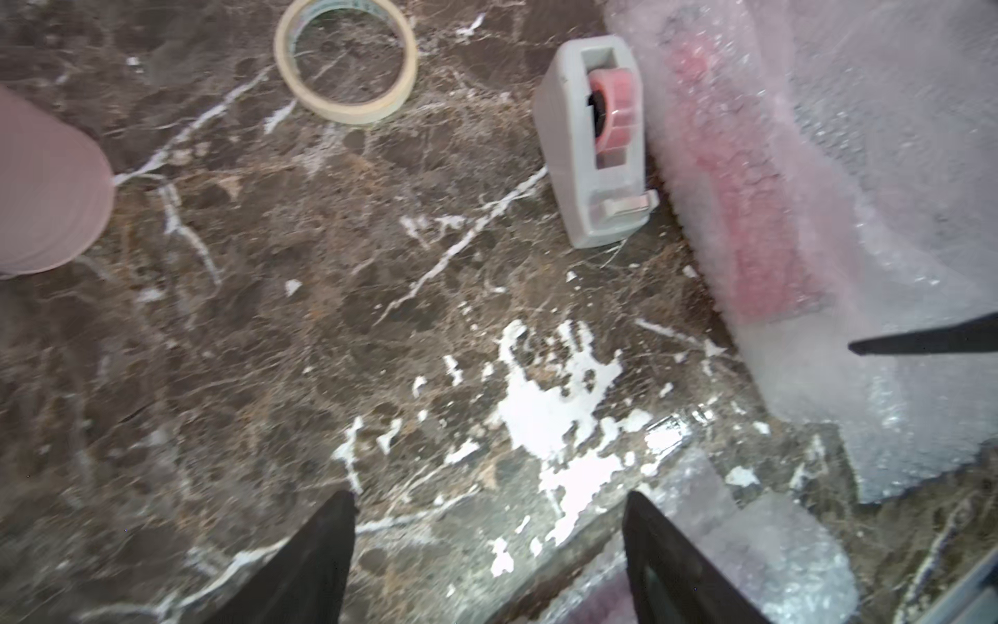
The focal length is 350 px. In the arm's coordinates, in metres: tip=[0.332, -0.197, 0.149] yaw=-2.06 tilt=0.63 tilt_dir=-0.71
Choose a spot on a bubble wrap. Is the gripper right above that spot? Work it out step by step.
Bubble wrap: at (823, 111)
Going straight down, the gripper lands at: (456, 424)
Gap right in the image ~ 0.313 m
Gap up in the image ~ 0.236 m
Image right, in the arm's axes = (cos(yaw), sin(yaw)) = (cos(-2.06), sin(-2.06)) = (-0.470, -0.883)
Image up, in the arm's axes = (-sin(yaw), cos(yaw)) = (0.883, -0.470)
Move = gap right * image right + gap up * image up = 0.313 * (-0.470, -0.883) + 0.236 * (0.883, -0.470) = (0.061, -0.387) m
New position = tip + move = (0.332, -0.197) + (0.061, -0.387) = (0.393, -0.584) m
Length of the move = sqrt(0.061**2 + (-0.387)**2) = 0.392 m
Lined up (within 0.02 m)? 0.392 >= 0.02, so no
